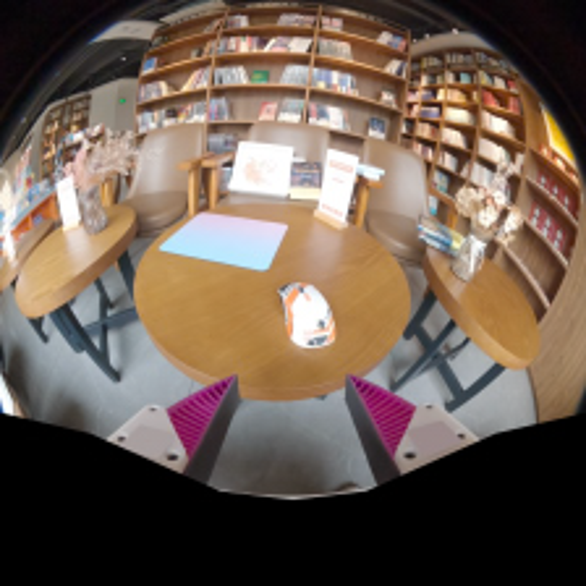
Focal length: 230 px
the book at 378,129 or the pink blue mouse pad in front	pink blue mouse pad
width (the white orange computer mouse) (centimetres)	6.3
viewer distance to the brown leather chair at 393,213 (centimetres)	113.5
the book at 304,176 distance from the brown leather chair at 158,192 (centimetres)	80.4
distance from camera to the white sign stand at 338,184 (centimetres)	56.3
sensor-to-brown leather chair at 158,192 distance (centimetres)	101.6
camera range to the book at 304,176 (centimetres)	102.4
